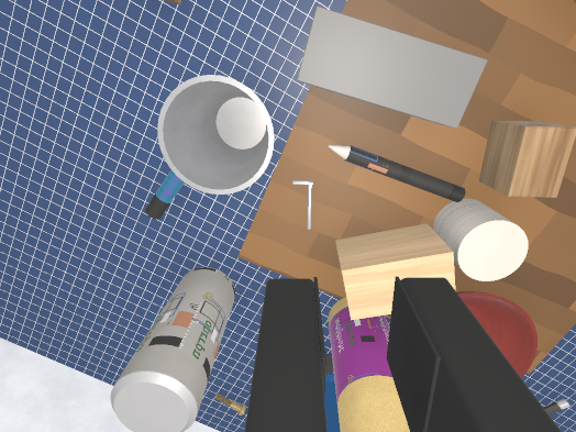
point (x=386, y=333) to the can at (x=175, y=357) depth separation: 6.7 centimetres
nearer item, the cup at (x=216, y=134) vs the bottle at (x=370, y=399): the bottle
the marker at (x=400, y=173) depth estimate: 26.8 centimetres
